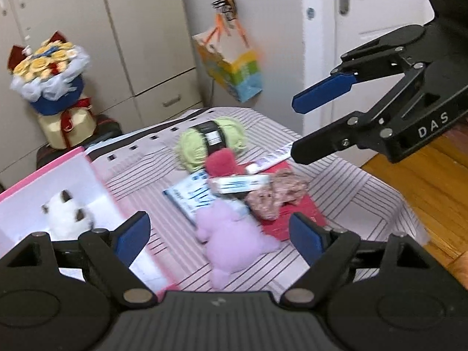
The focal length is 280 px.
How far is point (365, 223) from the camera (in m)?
0.350
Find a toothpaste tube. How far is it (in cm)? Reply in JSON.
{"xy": [233, 184], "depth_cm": 38.7}
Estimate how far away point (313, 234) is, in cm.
11.1
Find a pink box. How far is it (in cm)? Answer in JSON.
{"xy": [13, 214], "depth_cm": 35.4}
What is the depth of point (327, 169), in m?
0.456
